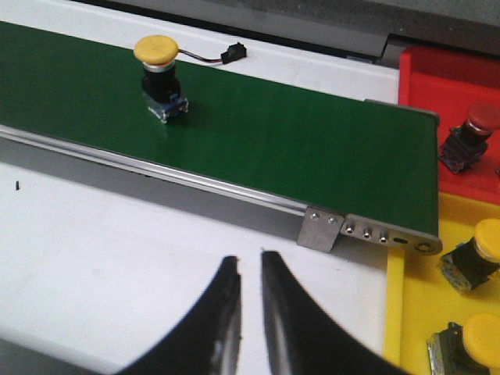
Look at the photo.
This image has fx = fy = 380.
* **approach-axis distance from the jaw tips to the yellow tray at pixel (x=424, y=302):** 7.7 inches
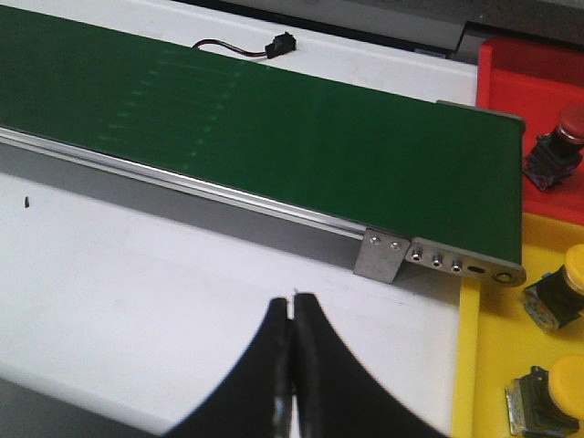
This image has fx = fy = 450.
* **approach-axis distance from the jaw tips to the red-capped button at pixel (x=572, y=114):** 11.8 inches
